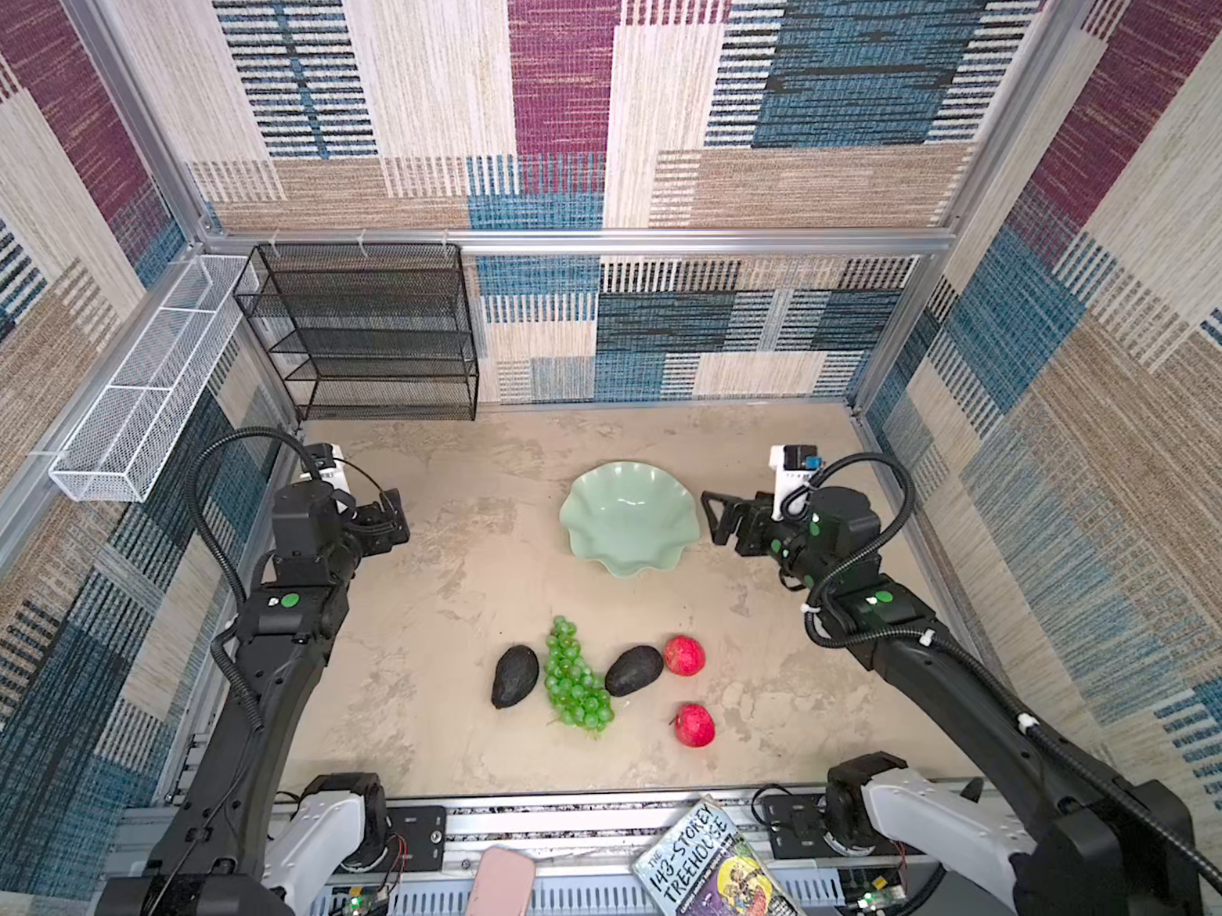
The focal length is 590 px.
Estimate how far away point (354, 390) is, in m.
1.222
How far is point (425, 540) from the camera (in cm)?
103.5
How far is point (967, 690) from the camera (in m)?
0.498
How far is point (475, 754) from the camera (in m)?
0.817
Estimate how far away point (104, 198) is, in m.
0.765
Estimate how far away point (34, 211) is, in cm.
65.8
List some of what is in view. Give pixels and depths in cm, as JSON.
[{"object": "pink phone", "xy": [505, 881], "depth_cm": 70.1}, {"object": "treehouse book", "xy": [703, 865], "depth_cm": 70.9}, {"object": "black wire shelf rack", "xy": [355, 331], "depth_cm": 112.5}]
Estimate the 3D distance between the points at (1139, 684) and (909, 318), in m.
0.664
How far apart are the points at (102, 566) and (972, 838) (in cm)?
97.8
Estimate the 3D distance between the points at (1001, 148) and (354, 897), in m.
1.321
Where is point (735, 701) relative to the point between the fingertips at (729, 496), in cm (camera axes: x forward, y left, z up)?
3.9, -1.9, -29.7
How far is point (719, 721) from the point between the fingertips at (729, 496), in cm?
31.7
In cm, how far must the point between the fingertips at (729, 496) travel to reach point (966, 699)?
37.2
